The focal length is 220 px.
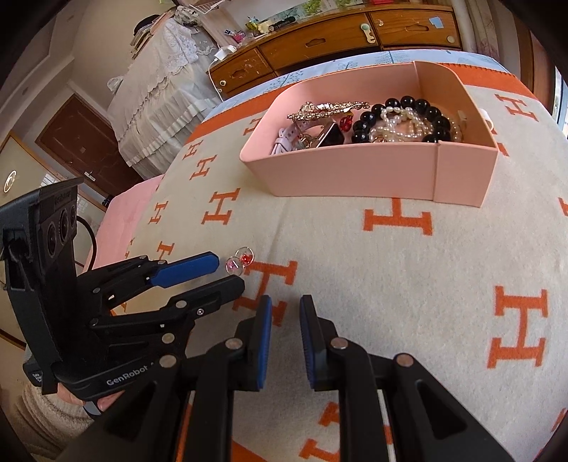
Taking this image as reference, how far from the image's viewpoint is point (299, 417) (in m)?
0.099

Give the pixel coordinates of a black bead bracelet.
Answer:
(401, 117)

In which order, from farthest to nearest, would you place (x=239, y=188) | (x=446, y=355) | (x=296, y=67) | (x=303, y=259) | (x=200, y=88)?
(x=200, y=88)
(x=296, y=67)
(x=239, y=188)
(x=303, y=259)
(x=446, y=355)

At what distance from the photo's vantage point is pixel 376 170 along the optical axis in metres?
0.116

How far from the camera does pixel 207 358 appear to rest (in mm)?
68

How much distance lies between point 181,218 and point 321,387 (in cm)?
26.2

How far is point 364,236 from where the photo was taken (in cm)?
13.2

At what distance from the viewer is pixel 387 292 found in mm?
110

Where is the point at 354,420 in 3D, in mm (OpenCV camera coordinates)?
(19, 47, 42)

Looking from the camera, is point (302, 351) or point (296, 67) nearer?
point (302, 351)

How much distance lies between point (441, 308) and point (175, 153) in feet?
5.743

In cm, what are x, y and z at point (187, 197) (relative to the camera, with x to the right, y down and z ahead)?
(-13.7, -6.8, 28.1)

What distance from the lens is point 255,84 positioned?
865 mm

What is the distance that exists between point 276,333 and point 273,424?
2.50 inches

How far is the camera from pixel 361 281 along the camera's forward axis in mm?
121

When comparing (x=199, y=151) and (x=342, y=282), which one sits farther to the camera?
(x=199, y=151)

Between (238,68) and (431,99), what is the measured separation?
3.369 feet

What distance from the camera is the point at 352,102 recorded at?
0.614 ft
